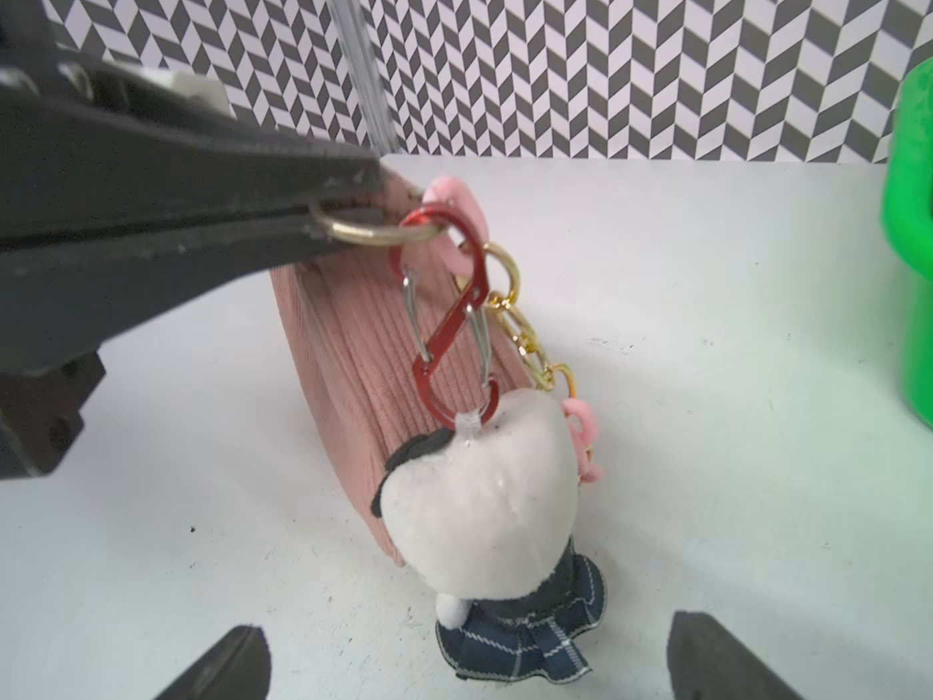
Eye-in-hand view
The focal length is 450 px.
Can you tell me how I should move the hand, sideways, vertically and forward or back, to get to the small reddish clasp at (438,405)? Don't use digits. right: zero centimetres; up: three centimetres; forward: five centimetres
